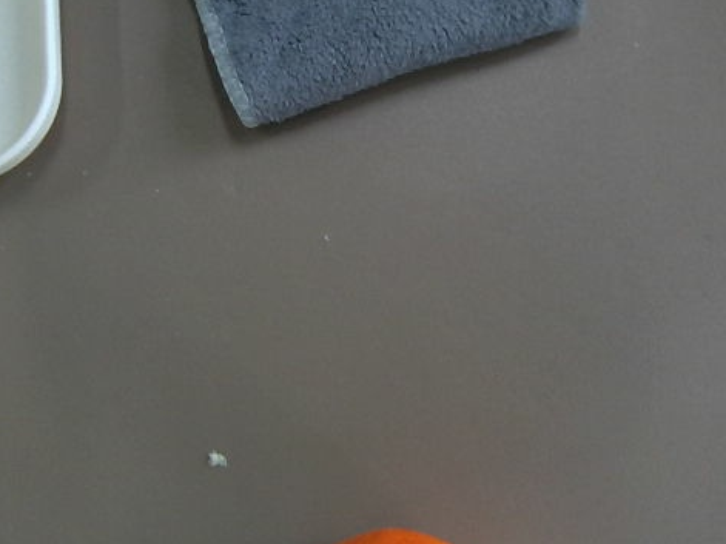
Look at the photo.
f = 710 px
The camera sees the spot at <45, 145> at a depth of 10.0 inches.
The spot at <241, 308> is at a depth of 9.5 inches.
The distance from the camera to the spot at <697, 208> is 9.2 inches.
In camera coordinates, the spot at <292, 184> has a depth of 9.6 inches.
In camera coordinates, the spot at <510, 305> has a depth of 9.2 inches.
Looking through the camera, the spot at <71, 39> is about 10.2 inches away.
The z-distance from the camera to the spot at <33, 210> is 9.9 inches.
